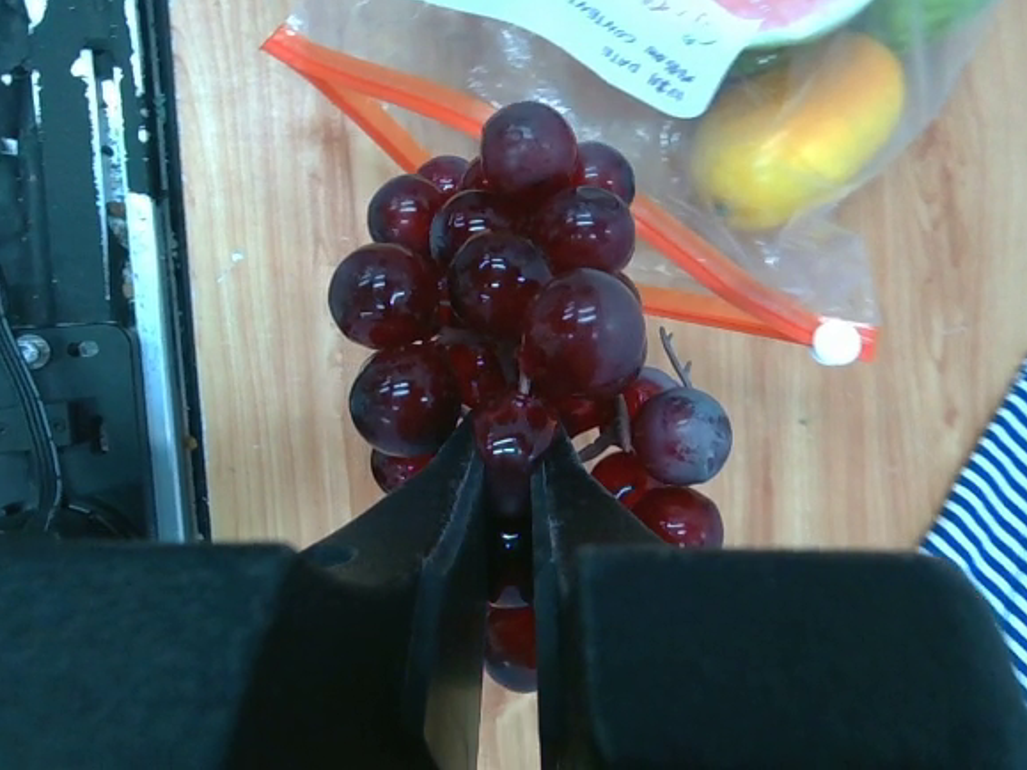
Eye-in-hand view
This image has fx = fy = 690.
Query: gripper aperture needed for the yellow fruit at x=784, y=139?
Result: 5.9 centimetres.
